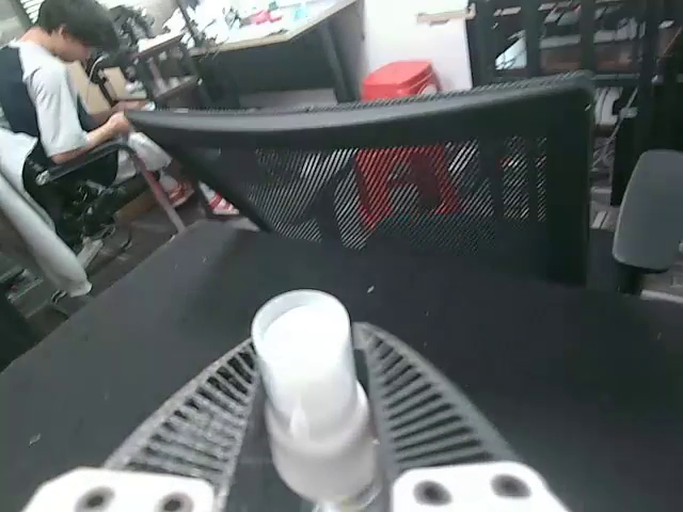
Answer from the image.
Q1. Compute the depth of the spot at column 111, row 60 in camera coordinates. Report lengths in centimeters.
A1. 177.4 cm.

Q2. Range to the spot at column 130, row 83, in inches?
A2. 74.7 in.

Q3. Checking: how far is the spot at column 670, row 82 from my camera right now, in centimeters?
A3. 107.2 cm.

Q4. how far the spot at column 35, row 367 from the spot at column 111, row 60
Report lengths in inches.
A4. 61.2 in.

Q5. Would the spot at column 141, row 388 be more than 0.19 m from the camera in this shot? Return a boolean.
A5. True

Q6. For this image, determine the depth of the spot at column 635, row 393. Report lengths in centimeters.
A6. 34.3 cm.

